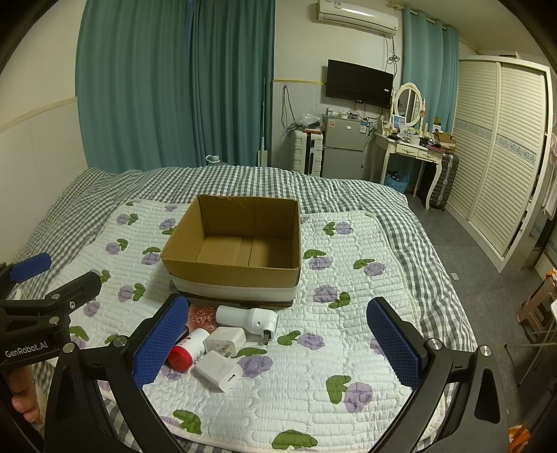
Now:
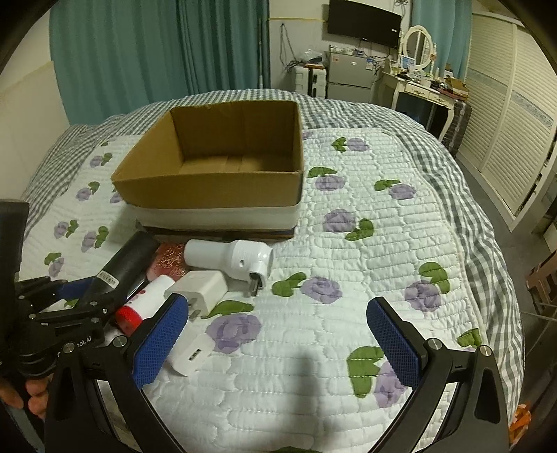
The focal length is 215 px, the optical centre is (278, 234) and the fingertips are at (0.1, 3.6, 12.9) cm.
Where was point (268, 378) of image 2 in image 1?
[278, 391]
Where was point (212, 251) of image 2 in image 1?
[237, 315]
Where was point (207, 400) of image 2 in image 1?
[240, 404]
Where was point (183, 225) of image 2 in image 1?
[214, 294]
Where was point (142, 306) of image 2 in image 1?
[190, 348]
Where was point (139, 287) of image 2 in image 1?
[183, 335]
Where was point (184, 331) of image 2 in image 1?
[224, 364]
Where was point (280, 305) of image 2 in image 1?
[284, 351]
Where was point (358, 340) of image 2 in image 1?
[333, 371]
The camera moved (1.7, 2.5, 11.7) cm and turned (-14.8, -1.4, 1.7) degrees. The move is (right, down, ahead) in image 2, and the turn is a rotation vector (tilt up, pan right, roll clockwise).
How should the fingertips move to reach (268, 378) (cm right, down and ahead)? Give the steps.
In image 1: (278, 391)
Lens distortion: too large to triangulate
Estimated depth ≈ 12.5 cm
Right of the camera ≈ -0.7 cm
Down from the camera ≈ 10.0 cm
From the fingertips = (right, down, depth) − fingertips = (-0.7, 10.0, 12.5) − (0.1, 3.6, 12.9) = (-0.8, 6.4, -0.4) cm
Is that point where the fingertips would close? no
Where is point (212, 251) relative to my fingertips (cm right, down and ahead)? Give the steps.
In image 1: (237, 315)
Lens distortion: small
With the camera's turn undone = (237, 315) rotated by (14.8, 1.4, -1.7) degrees = (246, 257)
Shift in x = 246 − 212 = 34 px
Pixels from centre = 246 − 278 = -32 px
Depth = (focal length × move right − pixels from centre × move ahead) ÷ shift = (215 × 1.7 − (-32) × 11.7) ÷ 34 = (365.5 − (-374.4)) ÷ 34 = 739.9 ÷ 34 = 21.8 cm
Right of the camera ≈ -6.9 cm
Down from the camera ≈ 1.9 cm
From the fingertips = (right, down, depth) − fingertips = (-6.9, 1.9, 21.8) − (0.1, 3.6, 12.9) = (-7.0, -1.7, 8.9) cm
Is that point where the fingertips would close? no
